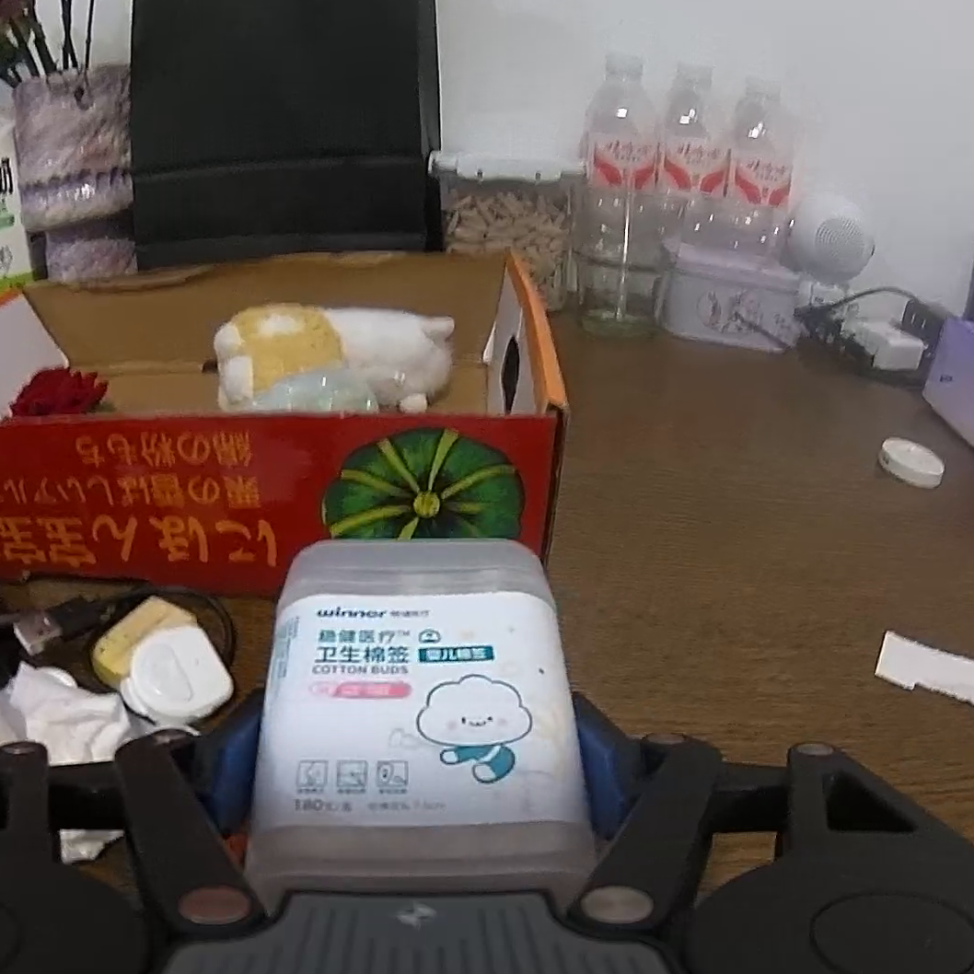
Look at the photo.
(1) Camera-to-red carton at pixel [170, 504] range? Report lengths in mm. A rough figure will do.
Solution: 208
(2) How wide is the cotton bud box at pixel [419, 698], for grasping purposes? Report lengths in mm. A rough figure will do.
Solution: 49
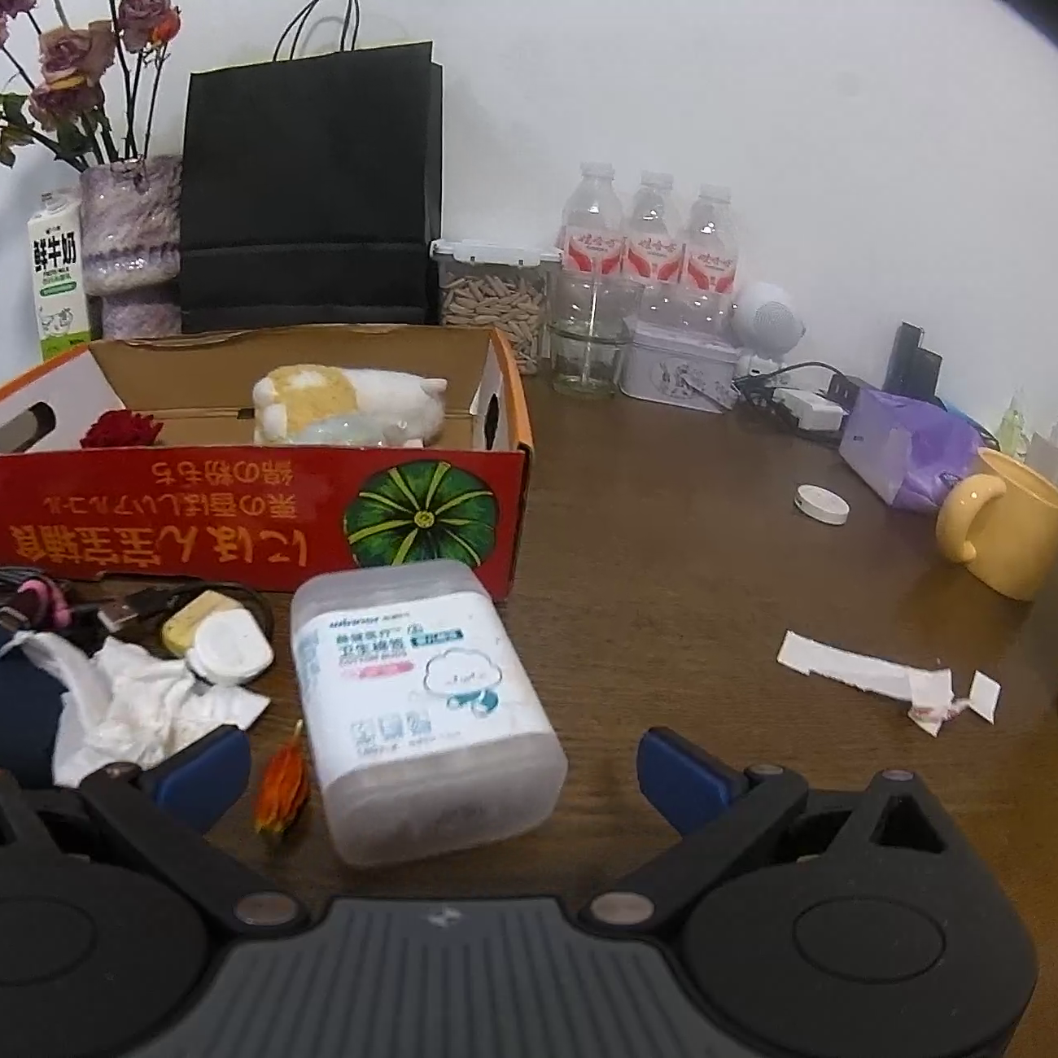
(3) Camera-to-white lid at pixel [823, 503] range? Report lengths in mm. A rough figure will do.
Solution: 356
(4) How wide is the cotton swab box at pixel [422, 701], for grasping purposes? Report lengths in mm. A rough figure will do.
Solution: 62
